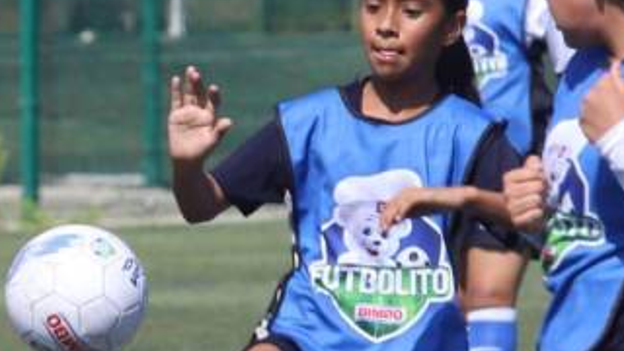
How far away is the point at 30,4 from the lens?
126ft

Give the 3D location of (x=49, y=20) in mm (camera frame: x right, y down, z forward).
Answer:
(-1637, -968, 39336)

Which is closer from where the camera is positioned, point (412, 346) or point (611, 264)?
point (611, 264)

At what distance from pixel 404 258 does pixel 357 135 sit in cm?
37

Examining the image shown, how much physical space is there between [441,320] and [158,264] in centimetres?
1922

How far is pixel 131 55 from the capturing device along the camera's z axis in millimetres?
40219

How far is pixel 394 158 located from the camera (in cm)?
1270

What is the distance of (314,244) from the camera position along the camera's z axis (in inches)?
503

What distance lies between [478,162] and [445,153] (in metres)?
0.07

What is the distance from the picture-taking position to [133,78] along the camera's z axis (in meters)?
40.0

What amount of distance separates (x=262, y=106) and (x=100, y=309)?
2722 cm

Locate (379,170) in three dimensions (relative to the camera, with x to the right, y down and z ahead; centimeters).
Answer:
(14, -1, 1266)

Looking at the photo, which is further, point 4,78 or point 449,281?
point 4,78

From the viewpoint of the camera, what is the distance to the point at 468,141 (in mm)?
12793

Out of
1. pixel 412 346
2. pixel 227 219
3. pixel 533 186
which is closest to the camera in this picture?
pixel 533 186

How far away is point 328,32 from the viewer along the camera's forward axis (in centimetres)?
4109

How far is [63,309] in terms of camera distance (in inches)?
525

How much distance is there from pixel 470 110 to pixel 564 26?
228 centimetres

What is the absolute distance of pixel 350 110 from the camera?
42.5 feet

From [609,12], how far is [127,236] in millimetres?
24000

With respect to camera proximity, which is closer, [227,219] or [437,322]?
[437,322]

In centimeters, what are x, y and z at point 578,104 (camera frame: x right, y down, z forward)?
(45, -12, 1069)

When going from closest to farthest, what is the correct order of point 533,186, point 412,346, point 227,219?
point 533,186 → point 412,346 → point 227,219
